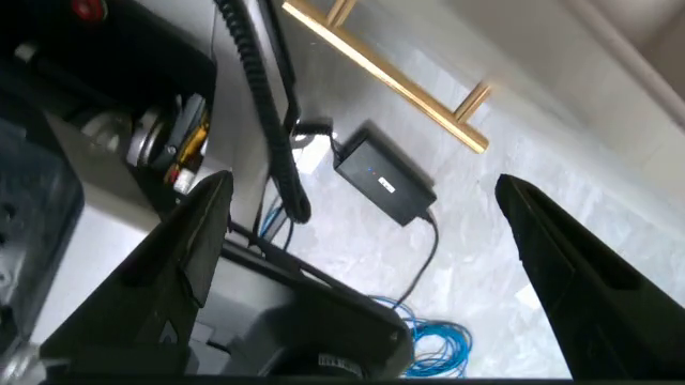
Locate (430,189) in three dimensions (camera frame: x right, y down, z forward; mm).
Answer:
(177, -4, 676)

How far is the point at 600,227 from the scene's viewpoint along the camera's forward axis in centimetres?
72.1

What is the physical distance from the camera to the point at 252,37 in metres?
0.350

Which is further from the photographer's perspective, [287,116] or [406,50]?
[406,50]

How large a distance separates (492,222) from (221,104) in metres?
0.576

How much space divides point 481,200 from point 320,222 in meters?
0.323

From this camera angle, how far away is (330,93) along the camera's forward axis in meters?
0.592

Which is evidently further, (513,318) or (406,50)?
(513,318)

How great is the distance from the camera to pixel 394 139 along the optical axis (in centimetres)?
62.9

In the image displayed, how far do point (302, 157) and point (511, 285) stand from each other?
1.811 feet

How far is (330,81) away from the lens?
0.584 meters

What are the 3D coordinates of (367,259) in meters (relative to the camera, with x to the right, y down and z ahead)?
(0.061, 0.147, 0.760)

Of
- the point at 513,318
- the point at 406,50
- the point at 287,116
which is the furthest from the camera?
the point at 513,318

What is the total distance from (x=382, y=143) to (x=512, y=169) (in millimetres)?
257

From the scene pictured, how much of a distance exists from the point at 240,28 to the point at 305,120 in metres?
0.279

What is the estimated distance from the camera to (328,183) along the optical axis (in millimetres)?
668

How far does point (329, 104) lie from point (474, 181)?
314 millimetres

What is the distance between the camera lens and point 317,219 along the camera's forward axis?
0.711 metres

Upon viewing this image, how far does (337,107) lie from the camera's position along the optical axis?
603 mm

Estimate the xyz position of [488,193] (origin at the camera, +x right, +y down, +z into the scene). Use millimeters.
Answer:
(295, 2, 688)

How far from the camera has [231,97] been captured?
0.382m

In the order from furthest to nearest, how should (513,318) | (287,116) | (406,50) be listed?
(513,318), (406,50), (287,116)

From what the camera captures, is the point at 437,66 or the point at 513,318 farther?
the point at 513,318
